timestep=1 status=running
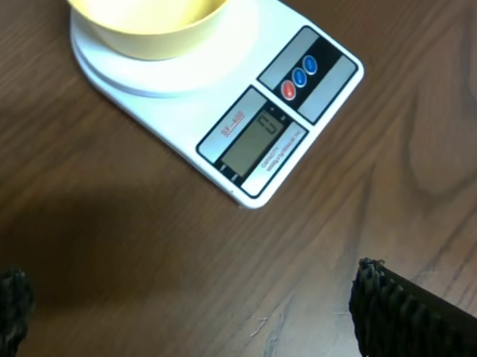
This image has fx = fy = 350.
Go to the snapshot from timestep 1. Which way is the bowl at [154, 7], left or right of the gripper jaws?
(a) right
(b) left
b
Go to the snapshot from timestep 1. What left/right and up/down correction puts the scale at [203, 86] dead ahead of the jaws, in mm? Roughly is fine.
7 mm to the right; 10 mm up.
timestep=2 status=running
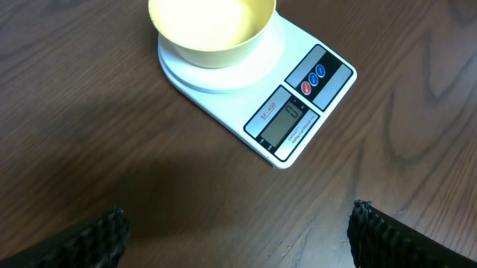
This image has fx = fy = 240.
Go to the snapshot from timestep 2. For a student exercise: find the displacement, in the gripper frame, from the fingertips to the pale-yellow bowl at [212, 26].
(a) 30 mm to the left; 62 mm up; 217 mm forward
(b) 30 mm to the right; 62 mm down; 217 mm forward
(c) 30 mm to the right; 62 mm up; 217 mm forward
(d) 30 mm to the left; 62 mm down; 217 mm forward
a
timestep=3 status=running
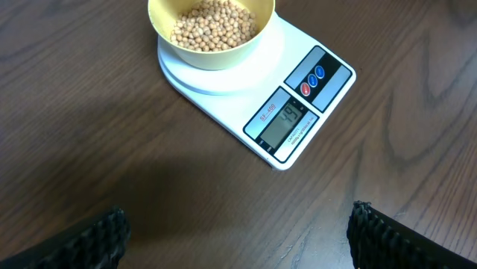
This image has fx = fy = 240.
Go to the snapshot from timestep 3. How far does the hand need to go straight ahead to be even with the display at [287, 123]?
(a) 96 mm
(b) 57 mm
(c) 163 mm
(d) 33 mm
c
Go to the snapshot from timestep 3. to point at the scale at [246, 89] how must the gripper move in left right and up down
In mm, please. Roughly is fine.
7 mm to the right; 2 mm up.
